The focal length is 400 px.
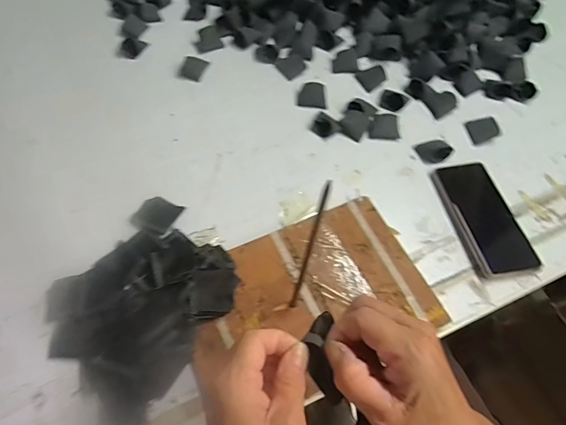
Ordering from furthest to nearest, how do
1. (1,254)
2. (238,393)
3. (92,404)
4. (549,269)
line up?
(549,269) → (1,254) → (92,404) → (238,393)

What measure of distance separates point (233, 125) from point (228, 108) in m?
0.034

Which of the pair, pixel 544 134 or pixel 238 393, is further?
pixel 544 134

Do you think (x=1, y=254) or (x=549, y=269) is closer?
(x=1, y=254)

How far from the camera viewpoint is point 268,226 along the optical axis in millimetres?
493

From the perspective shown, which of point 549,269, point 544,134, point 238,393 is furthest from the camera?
point 544,134

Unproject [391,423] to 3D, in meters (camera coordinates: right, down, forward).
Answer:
(0.062, 0.122, 0.234)

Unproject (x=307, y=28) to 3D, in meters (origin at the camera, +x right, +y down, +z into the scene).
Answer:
(0.041, -0.314, 0.679)

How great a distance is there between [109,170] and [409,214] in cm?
40.1

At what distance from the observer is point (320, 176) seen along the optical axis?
54.4cm

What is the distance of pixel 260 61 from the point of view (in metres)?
0.648

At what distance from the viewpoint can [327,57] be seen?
26.35 inches

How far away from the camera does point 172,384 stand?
39.1 cm

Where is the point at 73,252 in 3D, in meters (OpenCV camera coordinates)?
(-0.248, 0.048, 0.453)

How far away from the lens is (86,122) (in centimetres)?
54.7

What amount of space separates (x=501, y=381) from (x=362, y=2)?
0.950 metres

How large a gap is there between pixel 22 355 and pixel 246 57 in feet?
1.718

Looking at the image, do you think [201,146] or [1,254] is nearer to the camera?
[1,254]

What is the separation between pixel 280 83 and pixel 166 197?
26.7 centimetres

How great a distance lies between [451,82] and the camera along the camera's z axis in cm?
65.6

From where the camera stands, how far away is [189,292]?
0.418m

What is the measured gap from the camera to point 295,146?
57.5 cm

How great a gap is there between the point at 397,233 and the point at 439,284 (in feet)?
0.255
